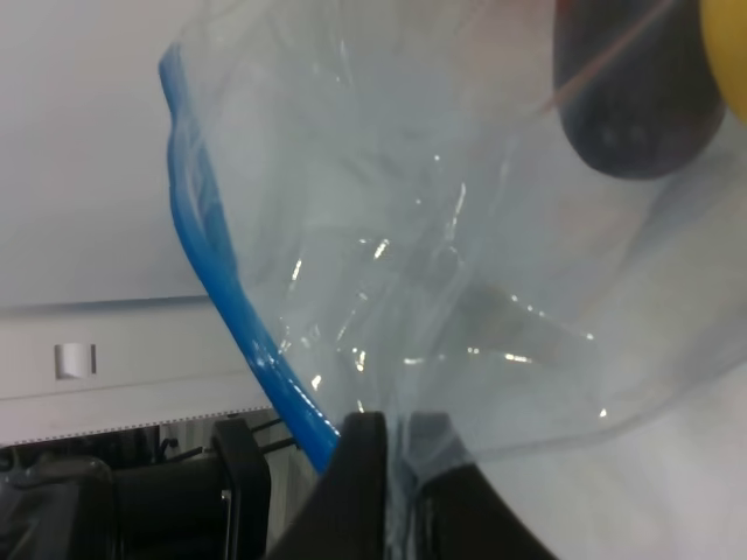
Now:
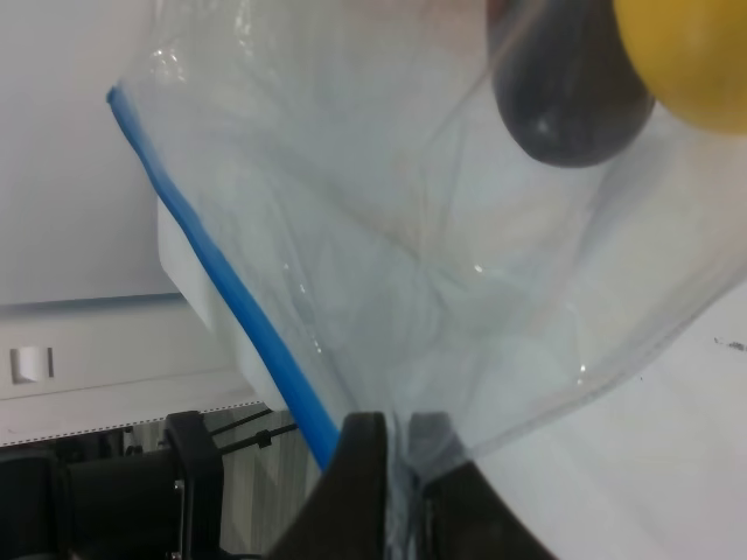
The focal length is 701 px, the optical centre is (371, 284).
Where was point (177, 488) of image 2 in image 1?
[224, 498]
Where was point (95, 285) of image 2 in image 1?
[140, 285]
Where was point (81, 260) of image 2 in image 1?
[127, 261]
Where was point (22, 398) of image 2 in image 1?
[63, 394]
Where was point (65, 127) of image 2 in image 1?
[115, 128]
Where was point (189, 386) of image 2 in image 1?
[227, 386]
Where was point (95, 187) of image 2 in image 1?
[142, 188]
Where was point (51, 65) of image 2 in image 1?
[103, 66]
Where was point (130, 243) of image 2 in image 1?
[175, 244]
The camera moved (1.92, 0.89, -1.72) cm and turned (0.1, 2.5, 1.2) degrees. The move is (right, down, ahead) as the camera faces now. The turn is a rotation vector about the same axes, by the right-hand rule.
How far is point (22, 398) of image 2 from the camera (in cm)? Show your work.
Same point in image 1: (63, 394)
Lens distortion: small
Without the rotation = (63, 394) rotated by (-0.1, -2.5, -1.2) degrees = (28, 404)
Parallax in x = 28 - 22 = 6 px, too small to triangulate
Depth ~ 136.6 cm
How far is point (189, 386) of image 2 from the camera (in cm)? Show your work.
Same point in image 1: (227, 386)
Lens distortion: small
Without the rotation = (227, 386) rotated by (-0.1, -2.5, -1.2) degrees = (197, 392)
Parallax in x = 197 - 189 = 8 px, too small to triangulate
Depth ~ 152.2 cm
